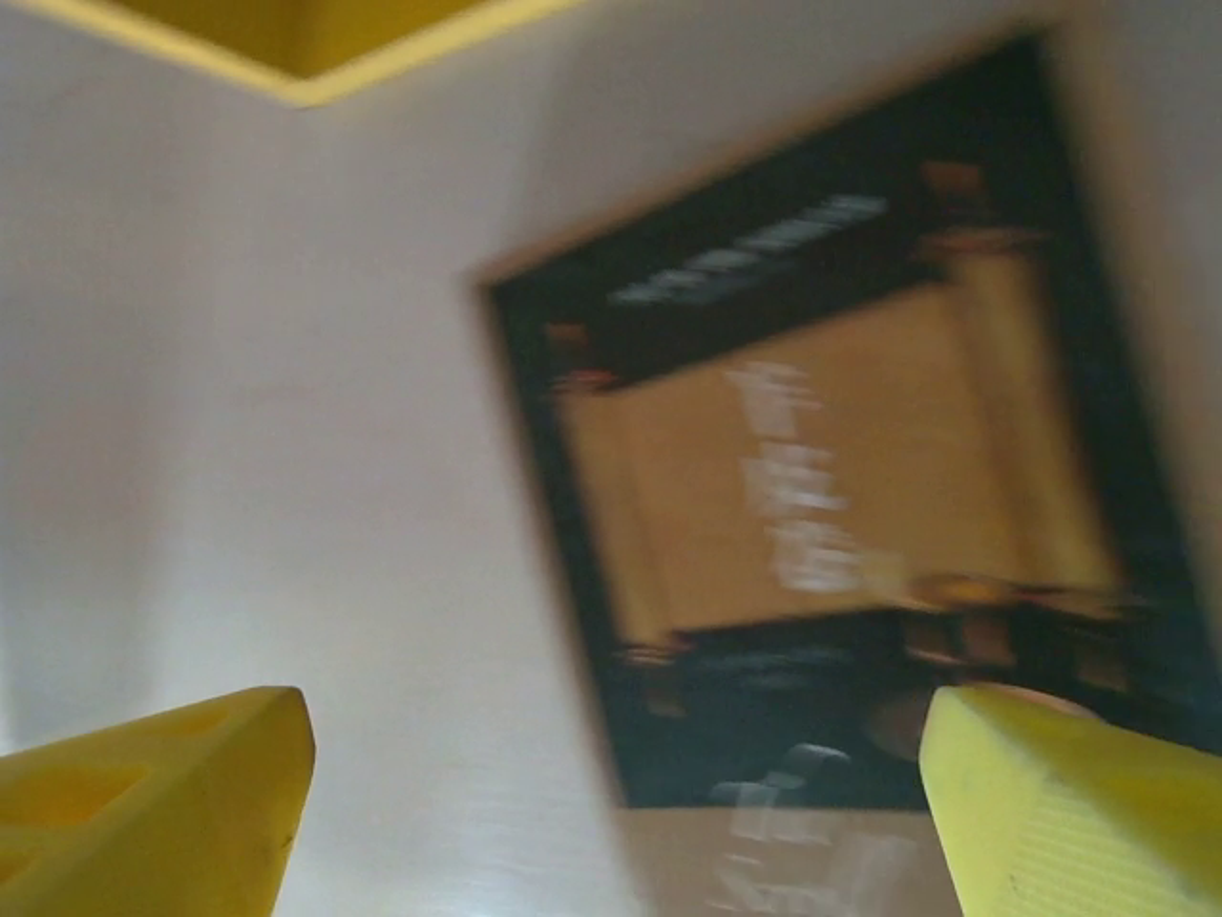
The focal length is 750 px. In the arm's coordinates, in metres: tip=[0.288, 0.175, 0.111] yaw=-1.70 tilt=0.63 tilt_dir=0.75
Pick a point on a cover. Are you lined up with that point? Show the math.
Cover: at (841, 497)
Spot straight below the gripper: (793, 590)
Error right in the image ≈ 0.010 m
Error up in the image ≈ 0.021 m
Image right, in the arm's axes = (cos(yaw), sin(yaw)) = (cos(-1.70), sin(-1.70)) = (-0.129, -0.992)
Image up, in the arm's axes = (-sin(yaw), cos(yaw)) = (0.992, -0.129)
Move = error right × image right + error up × image up = 0.010 × (-0.129, -0.992) + 0.021 × (0.992, -0.129) = (0.020, -0.013) m
Goal = tip + move = (0.288, 0.175) + (0.020, -0.013) = (0.308, 0.162) m
Length of the move = √(0.020² + (-0.013)²) = 0.024 m
Lined up (within 0.02 m)? 0.024 ≥ 0.02, so no
